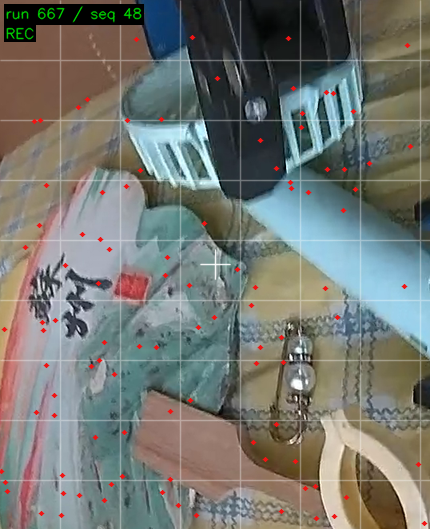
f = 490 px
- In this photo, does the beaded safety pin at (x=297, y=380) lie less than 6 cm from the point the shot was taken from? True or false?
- false
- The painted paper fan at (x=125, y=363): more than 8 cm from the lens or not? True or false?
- true
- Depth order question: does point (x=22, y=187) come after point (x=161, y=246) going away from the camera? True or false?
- true
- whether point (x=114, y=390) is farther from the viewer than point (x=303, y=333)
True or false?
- true
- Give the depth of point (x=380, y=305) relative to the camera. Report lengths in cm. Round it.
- I'd estimate 11 cm.
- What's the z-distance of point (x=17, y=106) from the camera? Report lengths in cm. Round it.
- Estimated at 32 cm.
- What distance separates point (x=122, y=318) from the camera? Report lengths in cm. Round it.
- 19 cm or so.
